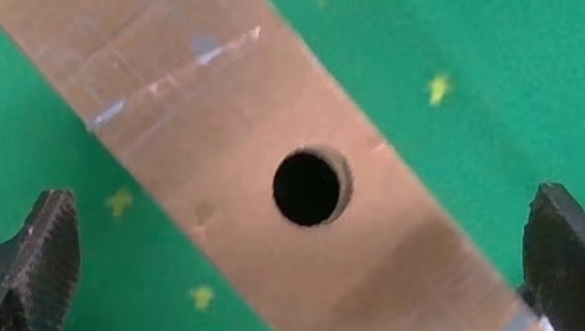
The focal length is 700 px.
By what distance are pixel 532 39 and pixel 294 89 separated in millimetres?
286

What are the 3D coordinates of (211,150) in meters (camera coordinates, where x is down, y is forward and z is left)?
(-0.003, 0.155, 0.018)

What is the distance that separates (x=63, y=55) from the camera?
146 mm

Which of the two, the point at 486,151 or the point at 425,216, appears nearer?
the point at 425,216

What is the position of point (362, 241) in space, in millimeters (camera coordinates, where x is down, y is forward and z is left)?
(18, 164, -16)

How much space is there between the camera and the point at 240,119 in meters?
0.155

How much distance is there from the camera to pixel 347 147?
161 millimetres

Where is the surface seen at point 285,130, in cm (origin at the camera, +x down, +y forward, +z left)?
(-0.8, 15.8, 0.2)

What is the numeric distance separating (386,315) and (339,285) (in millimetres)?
14

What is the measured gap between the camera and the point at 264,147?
0.157 m

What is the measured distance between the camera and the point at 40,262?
0.422 ft

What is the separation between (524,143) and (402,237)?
0.268m

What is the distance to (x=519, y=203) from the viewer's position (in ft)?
1.353

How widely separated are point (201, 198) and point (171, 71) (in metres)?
0.029

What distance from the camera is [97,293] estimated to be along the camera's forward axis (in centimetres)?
38.5

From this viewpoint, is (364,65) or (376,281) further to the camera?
(364,65)

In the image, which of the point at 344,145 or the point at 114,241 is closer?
the point at 344,145

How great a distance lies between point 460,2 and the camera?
39.5cm

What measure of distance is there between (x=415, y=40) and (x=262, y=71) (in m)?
0.253

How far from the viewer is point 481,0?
396mm

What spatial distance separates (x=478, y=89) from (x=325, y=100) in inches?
10.32
